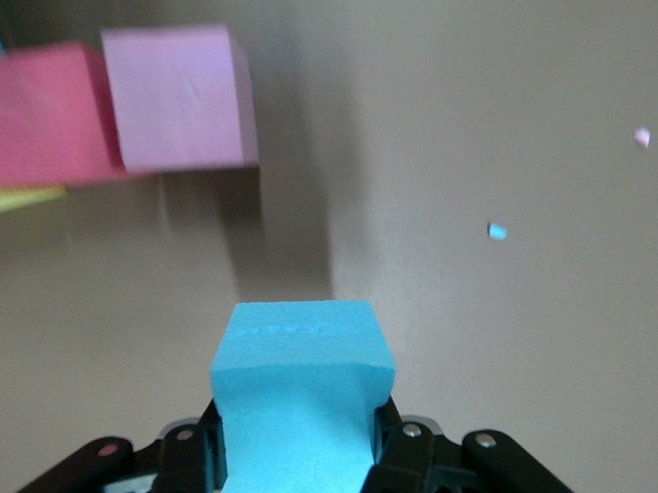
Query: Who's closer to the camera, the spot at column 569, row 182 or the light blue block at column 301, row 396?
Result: light blue block at column 301, row 396
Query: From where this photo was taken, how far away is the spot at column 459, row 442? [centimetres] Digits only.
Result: 29
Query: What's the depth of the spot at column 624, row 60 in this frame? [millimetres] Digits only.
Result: 243
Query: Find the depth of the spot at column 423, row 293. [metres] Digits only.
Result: 0.27
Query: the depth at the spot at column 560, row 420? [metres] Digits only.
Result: 0.29
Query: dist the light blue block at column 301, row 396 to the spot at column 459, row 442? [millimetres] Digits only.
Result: 222
